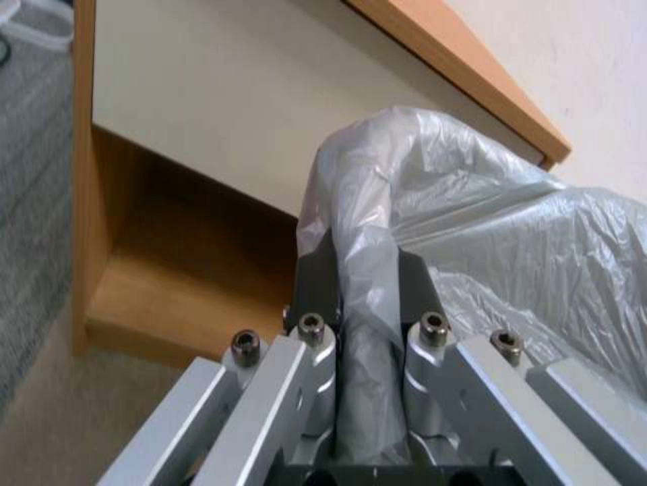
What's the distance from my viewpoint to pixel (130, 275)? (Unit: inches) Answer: approximately 17.0in
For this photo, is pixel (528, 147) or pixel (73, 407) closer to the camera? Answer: pixel (528, 147)
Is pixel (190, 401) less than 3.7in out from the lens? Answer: yes
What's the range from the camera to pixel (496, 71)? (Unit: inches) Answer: approximately 12.6in
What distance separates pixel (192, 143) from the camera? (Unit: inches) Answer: approximately 10.7in
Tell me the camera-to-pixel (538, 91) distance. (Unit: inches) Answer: approximately 25.4in
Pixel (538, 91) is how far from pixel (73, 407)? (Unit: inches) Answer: approximately 33.5in
